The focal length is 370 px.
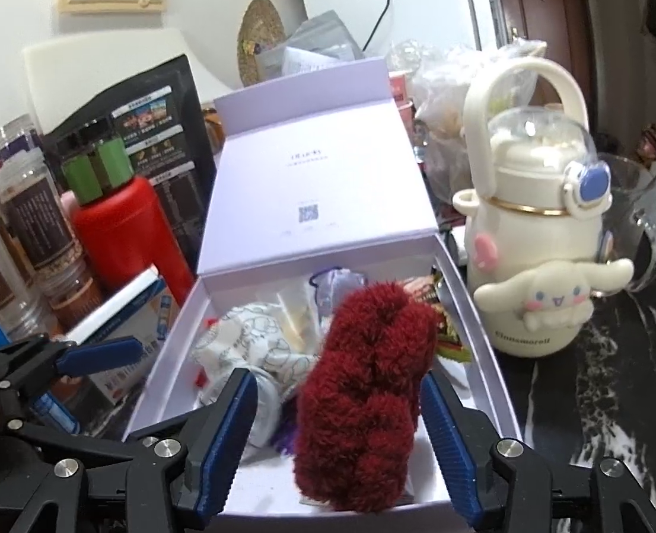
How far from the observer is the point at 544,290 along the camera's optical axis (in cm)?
17.4

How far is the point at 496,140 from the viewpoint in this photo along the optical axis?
7.09 inches

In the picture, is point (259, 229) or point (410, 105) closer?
point (259, 229)

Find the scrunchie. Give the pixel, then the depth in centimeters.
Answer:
(365, 402), 13.6 centimeters

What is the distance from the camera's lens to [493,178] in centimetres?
18.2

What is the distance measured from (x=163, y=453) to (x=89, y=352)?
0.143 meters

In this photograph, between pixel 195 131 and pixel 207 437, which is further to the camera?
pixel 195 131

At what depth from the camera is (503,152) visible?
178 mm

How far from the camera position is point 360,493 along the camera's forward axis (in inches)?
4.81

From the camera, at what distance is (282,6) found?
88.9 cm

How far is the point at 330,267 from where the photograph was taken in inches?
12.58

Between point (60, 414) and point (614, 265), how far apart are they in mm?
438

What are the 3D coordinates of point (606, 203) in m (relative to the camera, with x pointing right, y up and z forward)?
(0.155, 0.037, 0.159)

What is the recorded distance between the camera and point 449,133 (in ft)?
1.327

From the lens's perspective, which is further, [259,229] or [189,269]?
[189,269]

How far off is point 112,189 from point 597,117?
159.49 inches

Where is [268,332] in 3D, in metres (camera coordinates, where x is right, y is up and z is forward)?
(-0.038, -0.043, 0.232)
